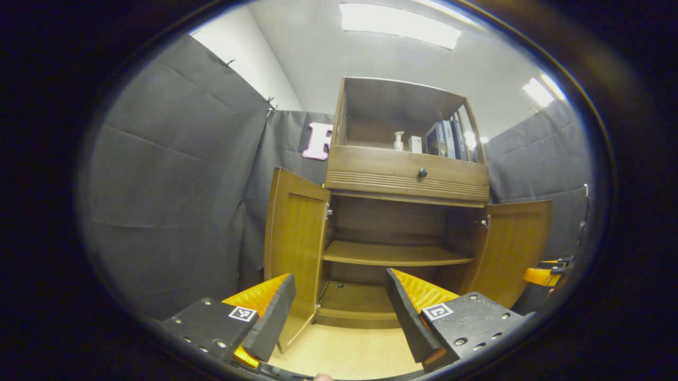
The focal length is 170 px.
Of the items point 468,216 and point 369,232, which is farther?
point 369,232

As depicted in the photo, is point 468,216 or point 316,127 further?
point 316,127

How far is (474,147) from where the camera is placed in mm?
519

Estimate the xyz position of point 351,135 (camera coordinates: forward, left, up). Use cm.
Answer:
(92.9, -8.0, 38.3)

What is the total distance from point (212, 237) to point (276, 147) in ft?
2.599

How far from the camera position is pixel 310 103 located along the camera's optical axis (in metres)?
2.300

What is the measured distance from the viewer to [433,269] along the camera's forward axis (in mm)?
753

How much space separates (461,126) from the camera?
602mm

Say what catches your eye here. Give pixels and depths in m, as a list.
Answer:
- shoe cabinet (402, 212): 0.810 m
- pump bottle (398, 141): 0.734 m

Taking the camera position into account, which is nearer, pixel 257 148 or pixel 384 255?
pixel 384 255

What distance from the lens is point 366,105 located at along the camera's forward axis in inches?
32.15

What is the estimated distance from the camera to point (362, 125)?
0.932m

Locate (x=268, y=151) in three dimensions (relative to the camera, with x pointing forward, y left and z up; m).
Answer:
(1.080, 0.490, 0.335)

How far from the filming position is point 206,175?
65.8 centimetres

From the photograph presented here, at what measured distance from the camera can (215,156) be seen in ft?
2.329

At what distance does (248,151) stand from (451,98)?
124.8 cm

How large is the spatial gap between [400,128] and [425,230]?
67.7 cm

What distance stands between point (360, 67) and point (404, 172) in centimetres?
194.2
